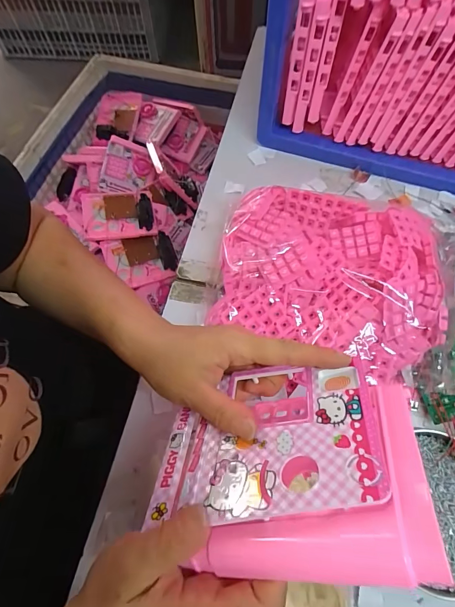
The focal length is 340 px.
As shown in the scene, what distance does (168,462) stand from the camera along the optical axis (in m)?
0.229

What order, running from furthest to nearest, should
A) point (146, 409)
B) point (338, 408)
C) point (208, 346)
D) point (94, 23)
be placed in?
point (94, 23), point (146, 409), point (208, 346), point (338, 408)

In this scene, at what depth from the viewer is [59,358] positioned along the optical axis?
41.3 centimetres

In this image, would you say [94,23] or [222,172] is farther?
[94,23]

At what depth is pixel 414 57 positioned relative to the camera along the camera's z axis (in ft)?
1.300

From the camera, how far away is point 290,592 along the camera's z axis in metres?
0.285

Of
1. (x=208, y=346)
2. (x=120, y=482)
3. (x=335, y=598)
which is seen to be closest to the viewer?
(x=208, y=346)

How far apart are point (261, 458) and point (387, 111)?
18.67 inches

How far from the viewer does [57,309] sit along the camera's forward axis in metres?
0.329

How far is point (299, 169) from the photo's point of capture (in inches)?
20.74

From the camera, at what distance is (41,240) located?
344 mm

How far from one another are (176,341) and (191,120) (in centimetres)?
99.6

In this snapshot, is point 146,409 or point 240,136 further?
point 240,136

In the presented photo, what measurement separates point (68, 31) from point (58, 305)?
6.322 ft

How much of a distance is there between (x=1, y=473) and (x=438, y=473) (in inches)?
15.14

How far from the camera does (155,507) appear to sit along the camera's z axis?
0.207 metres

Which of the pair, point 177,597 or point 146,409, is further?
point 146,409

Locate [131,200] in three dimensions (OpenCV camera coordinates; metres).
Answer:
(-0.237, -0.255, 0.858)

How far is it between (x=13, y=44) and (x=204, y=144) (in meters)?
1.422

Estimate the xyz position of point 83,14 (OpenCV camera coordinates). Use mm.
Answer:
(-643, -1296, 1576)

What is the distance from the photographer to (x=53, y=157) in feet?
3.219

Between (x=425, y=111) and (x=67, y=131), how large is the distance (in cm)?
97.8

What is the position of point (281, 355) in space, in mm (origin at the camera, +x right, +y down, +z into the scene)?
(39, 37, 243)
